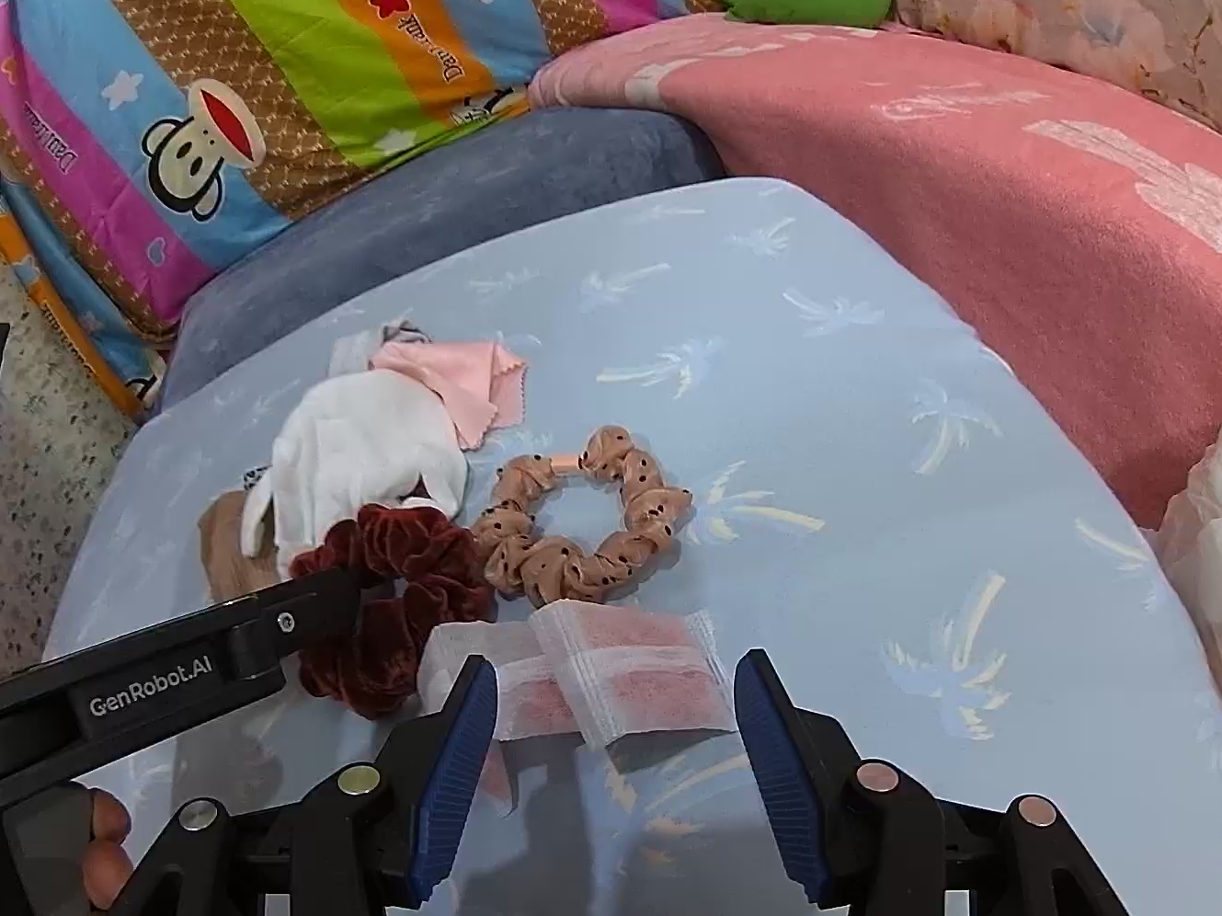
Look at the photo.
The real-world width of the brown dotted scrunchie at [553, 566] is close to 3 inches.
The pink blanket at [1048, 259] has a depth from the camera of 11 inches.
